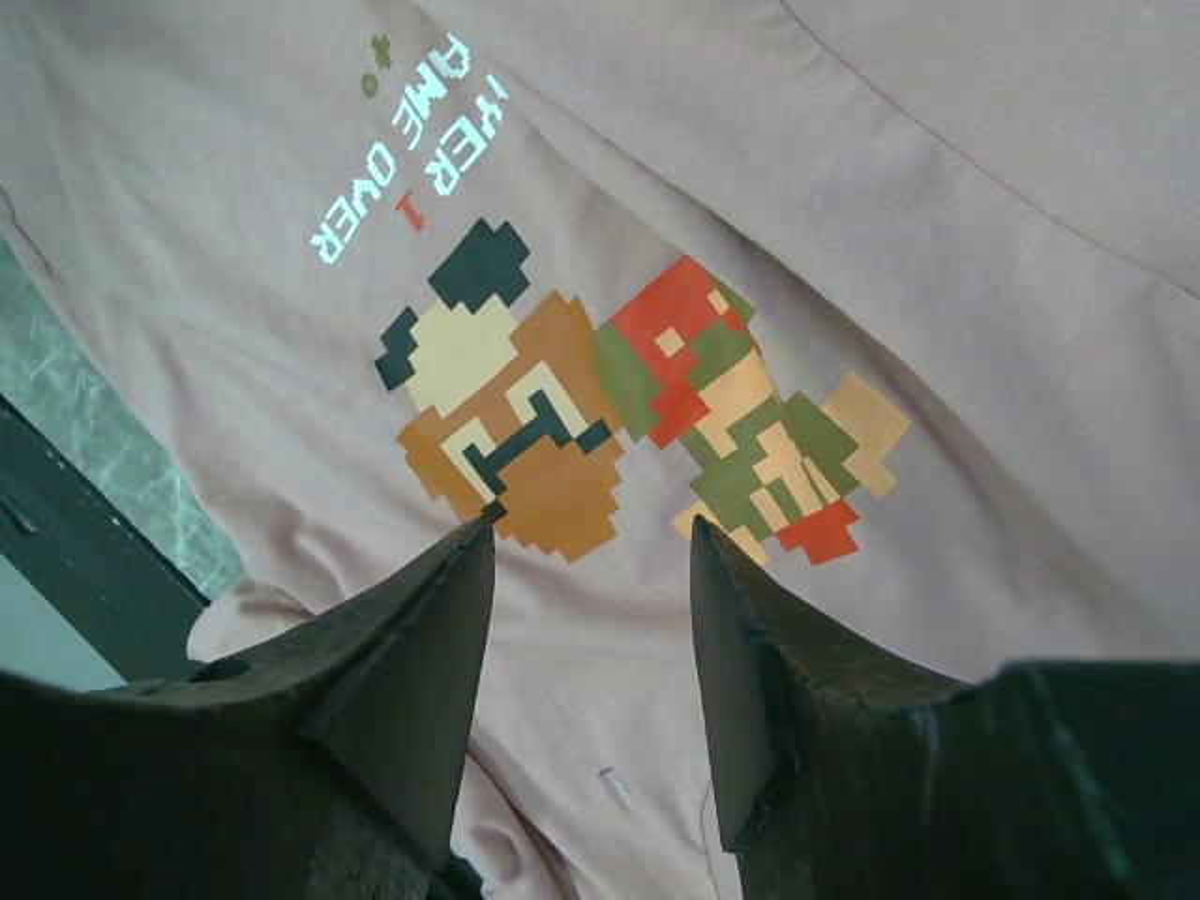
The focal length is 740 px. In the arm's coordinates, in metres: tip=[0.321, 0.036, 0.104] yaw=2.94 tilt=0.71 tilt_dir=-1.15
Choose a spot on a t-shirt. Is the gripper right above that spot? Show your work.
T-shirt: at (585, 276)
Spot straight below the gripper: (732, 424)
Error right in the picture: about -0.051 m
Error up in the picture: about 0.042 m
Picture right, in the arm's axes = (cos(yaw), sin(yaw)) = (cos(2.94), sin(2.94)) = (-0.980, 0.200)
Picture up, in the arm's axes = (-sin(yaw), cos(yaw)) = (-0.200, -0.980)
Move = error right * picture right + error up * picture up = -0.051 * (-0.980, 0.200) + 0.042 * (-0.200, -0.980) = (0.042, -0.051) m
New position = tip + move = (0.321, 0.036) + (0.042, -0.051) = (0.363, -0.015) m
Distance to move = sqrt(0.042^2 + (-0.051)^2) = 0.066 m
Lined up (within 0.02 m)? 0.066 >= 0.02, so no
